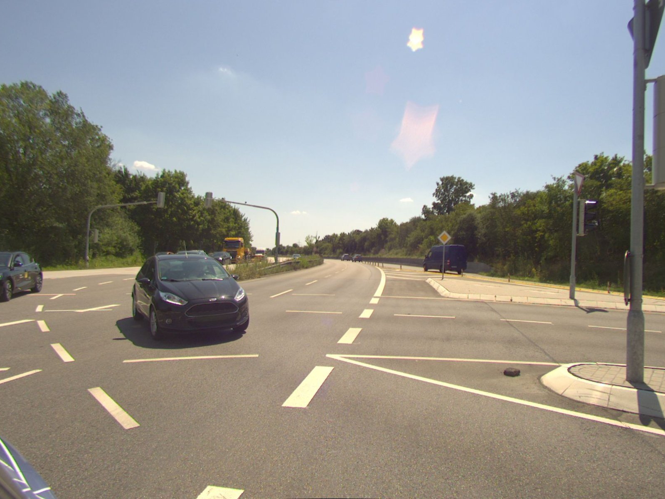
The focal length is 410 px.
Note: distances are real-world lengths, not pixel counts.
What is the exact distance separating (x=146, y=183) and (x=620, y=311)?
5641 centimetres

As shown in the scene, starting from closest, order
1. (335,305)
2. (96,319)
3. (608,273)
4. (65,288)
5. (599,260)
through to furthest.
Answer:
(96,319)
(335,305)
(65,288)
(608,273)
(599,260)

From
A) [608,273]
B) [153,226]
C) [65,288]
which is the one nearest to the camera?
[65,288]

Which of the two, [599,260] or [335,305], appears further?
[599,260]

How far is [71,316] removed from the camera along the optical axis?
10.0 m

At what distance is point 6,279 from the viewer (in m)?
12.6

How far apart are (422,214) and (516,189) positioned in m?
29.2

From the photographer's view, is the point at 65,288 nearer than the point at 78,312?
No

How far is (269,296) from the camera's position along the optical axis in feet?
50.0

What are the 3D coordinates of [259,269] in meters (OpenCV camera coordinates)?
(-5.00, 1.33, 28.69)

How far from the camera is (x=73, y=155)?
37243mm

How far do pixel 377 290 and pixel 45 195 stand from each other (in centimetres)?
3004

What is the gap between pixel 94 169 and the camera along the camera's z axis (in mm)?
38897

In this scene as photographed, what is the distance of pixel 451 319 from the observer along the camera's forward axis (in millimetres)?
9923

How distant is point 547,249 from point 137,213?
4873 cm

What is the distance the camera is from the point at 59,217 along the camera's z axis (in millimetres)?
35488

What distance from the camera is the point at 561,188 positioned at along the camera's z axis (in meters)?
34.1

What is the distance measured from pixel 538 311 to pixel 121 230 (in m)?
48.6

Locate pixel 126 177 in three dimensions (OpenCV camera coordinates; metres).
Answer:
(-29.48, -9.98, 59.72)

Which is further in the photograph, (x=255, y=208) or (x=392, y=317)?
(x=255, y=208)

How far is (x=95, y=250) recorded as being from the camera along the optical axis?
42110 mm

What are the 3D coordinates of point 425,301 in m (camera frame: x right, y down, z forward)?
(3.14, 1.71, 13.94)

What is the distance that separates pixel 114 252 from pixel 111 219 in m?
5.06
